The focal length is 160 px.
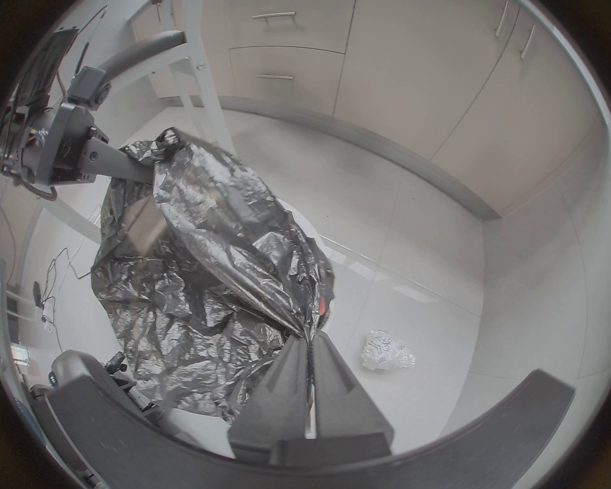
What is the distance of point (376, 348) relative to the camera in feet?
0.936

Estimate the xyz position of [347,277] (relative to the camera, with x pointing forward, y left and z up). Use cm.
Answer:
(41.0, -10.8, -8.2)

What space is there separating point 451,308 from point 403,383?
0.885ft

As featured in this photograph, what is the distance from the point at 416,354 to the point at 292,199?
56.9 cm

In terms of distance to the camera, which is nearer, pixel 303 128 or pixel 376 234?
pixel 376 234

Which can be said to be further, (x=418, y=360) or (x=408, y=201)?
(x=408, y=201)

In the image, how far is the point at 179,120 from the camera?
2.163 feet

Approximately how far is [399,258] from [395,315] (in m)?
0.160

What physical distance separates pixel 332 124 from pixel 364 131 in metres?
0.136

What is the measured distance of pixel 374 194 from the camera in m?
0.516

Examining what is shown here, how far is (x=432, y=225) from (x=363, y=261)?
32.2 cm

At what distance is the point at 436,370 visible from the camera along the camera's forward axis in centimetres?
32.3

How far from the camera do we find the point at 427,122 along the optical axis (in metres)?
0.353

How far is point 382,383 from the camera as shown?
316 millimetres

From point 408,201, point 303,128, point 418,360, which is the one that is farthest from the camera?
point 303,128

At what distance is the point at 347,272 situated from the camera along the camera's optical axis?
0.415m

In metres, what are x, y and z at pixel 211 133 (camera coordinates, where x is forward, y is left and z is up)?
(0.604, 0.434, 0.512)

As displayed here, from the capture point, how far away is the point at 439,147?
39.3 centimetres

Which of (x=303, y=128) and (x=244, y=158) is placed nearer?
(x=244, y=158)

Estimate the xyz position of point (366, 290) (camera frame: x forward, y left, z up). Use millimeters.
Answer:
(400, -156, -117)

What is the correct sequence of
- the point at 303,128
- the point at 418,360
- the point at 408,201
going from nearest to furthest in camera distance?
the point at 418,360
the point at 408,201
the point at 303,128

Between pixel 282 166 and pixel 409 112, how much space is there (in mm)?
447

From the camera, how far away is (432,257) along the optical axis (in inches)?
17.53
